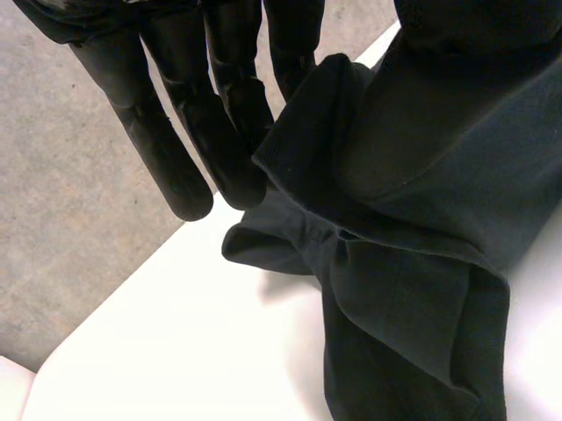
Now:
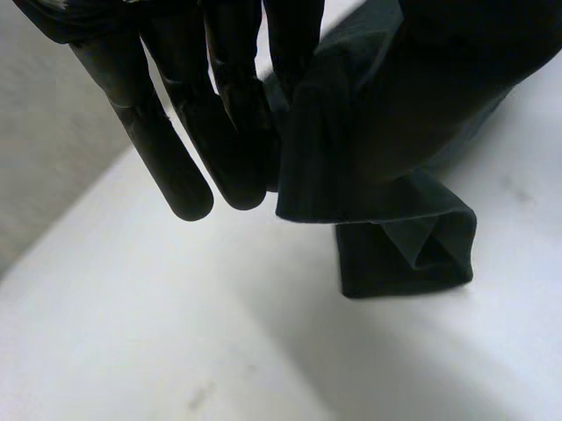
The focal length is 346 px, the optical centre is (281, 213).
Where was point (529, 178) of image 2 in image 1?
out of view
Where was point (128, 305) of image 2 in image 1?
[154, 406]
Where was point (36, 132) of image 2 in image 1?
[99, 211]
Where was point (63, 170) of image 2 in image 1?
[119, 246]
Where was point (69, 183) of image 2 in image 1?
[123, 259]
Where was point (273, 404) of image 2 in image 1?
out of view
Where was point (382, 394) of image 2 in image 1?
out of view
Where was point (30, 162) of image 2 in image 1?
[90, 238]
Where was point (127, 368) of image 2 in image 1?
out of view
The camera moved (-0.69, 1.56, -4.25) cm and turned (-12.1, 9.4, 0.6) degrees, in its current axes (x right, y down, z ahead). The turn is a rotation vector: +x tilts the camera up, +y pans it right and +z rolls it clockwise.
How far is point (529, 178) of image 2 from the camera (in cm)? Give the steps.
Same point in image 1: out of view, so can't triangulate
Estimated depth: about 23.2 cm
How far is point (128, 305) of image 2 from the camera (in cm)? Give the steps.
Same point in image 1: (154, 406)
Lens distortion: small
Corrected for the turn = (154, 406) rotated by (12.1, -9.4, -0.6) degrees = (102, 331)
Shift in x = 102 - 128 = -26 px
Pixels from centre = 102 - 281 = -179 px
Depth = (focal length * move right - pixels from centre * move ahead) / shift = (346 * (-0.69) - (-179) * (-4.25)) / (-26) = (-238.74 - 760.75) / (-26) = -999.49 / (-26) = 38.4 cm
